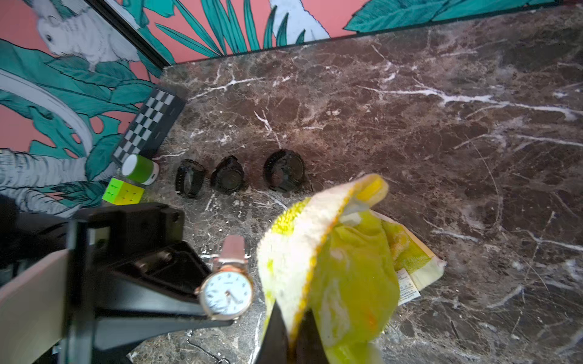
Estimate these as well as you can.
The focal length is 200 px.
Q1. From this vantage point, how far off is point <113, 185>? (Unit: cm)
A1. Roughly 50.7 cm.

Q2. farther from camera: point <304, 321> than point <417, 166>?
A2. no

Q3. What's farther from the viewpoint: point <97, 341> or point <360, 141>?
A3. Point <360, 141> lies farther out.

